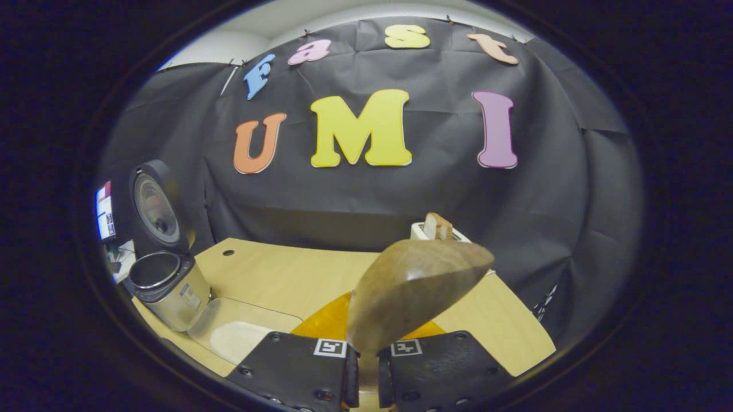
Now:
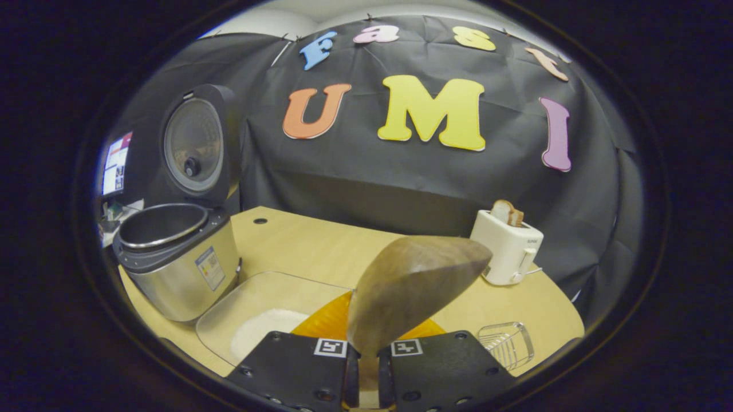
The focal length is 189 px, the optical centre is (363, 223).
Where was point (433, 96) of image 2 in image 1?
[356, 115]
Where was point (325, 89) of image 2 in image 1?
[264, 120]
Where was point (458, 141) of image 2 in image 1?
[384, 159]
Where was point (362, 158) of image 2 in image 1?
[300, 188]
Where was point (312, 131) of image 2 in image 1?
[258, 166]
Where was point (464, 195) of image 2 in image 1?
[395, 212]
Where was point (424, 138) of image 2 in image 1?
[351, 161]
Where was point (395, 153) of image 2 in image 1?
[328, 179]
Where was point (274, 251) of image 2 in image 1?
[238, 282]
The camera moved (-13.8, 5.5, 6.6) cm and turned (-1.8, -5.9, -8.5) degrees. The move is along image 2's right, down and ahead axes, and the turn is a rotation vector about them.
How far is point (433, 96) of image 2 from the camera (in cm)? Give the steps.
Match in image 1: (356, 115)
Lens distortion: too large to triangulate
Estimated depth: about 47.0 cm
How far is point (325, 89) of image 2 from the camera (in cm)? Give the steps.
Match in image 1: (264, 120)
Lens distortion: too large to triangulate
Estimated depth: about 64.1 cm
